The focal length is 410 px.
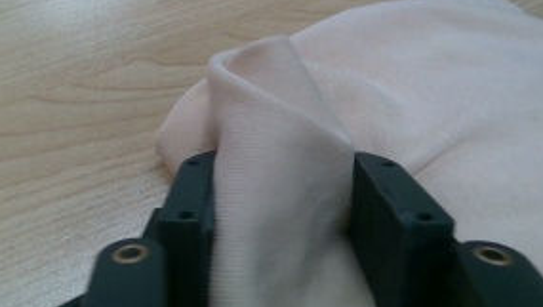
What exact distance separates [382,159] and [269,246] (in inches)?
1.33

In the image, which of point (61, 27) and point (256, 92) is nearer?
point (256, 92)

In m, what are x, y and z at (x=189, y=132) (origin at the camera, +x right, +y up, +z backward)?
(-0.020, 0.005, -0.099)

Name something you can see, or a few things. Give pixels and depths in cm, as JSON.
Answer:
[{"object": "cloth", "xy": [281, 191], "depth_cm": 8.6}]

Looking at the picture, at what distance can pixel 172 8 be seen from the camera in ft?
0.48

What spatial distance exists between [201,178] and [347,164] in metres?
0.04

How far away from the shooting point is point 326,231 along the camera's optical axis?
0.308 feet

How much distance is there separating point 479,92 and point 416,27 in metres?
0.04

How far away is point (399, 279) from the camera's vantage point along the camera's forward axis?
0.07 m

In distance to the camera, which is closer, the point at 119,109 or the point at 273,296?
the point at 273,296

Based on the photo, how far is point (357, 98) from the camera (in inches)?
4.89

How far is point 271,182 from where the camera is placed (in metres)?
0.09

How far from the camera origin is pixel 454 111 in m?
0.13

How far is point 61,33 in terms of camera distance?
131mm

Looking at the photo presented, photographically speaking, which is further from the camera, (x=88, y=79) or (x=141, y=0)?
(x=141, y=0)

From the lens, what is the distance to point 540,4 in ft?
0.63

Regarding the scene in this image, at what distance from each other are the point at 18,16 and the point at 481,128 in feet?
0.49

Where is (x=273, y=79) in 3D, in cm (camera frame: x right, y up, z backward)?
(0.0, 1.8, -10.0)
